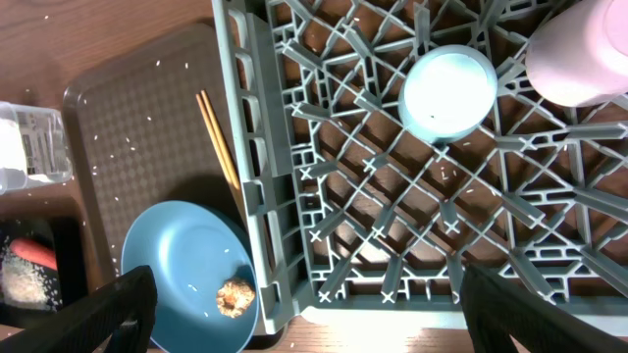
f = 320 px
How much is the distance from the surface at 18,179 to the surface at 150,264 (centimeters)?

~21.4 cm

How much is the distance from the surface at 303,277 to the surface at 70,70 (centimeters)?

~46.1 cm

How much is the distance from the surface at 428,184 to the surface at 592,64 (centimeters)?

~15.9 cm

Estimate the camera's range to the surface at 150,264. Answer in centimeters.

~42.2 cm

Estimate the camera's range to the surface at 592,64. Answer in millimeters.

~186 mm

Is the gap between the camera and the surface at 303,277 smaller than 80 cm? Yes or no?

yes

